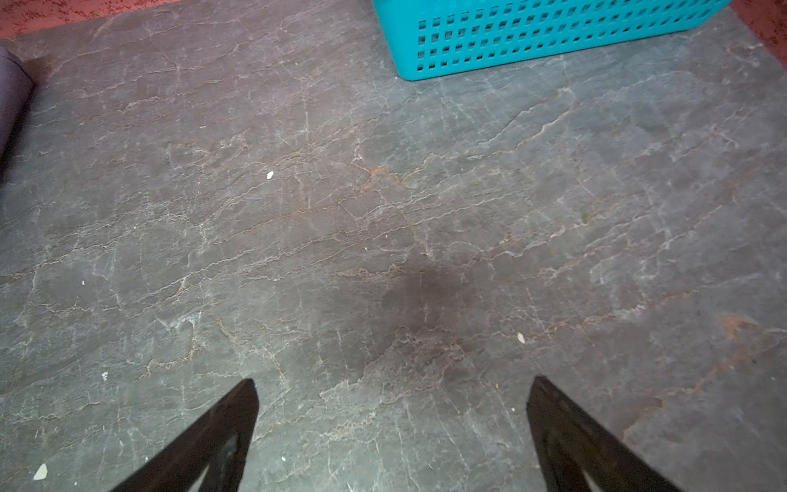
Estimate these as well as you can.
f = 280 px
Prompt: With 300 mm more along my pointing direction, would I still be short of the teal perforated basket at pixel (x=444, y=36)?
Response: No

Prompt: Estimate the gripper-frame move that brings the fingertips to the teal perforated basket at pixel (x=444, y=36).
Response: Right 0.042 m / up 0.125 m / forward 0.201 m

